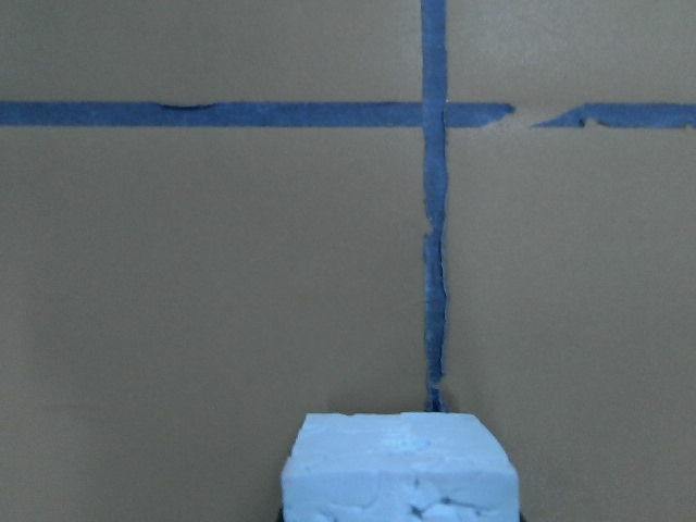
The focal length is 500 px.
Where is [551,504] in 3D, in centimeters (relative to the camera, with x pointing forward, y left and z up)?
(19.4, -7.8, -9.5)

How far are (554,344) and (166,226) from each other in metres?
0.16

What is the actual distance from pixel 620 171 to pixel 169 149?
0.595ft

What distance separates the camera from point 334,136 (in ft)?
0.66

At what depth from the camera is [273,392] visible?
0.646ft

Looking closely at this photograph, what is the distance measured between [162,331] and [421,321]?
0.335ft

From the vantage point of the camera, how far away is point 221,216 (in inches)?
7.90

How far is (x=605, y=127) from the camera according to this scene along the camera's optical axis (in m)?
0.20

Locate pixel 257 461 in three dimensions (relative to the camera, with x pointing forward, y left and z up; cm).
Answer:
(19.5, 3.6, -7.9)

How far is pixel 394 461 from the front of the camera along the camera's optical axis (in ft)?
0.46

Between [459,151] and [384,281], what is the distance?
0.06 metres

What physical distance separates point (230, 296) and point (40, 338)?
76 millimetres

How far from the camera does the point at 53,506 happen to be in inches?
7.65

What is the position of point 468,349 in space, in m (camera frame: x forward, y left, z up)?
(0.198, -0.047, -0.036)

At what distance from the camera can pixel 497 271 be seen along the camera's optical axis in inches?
7.85

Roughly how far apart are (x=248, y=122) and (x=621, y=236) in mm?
156

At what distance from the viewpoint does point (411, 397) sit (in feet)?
0.65

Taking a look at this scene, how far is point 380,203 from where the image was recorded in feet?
0.66
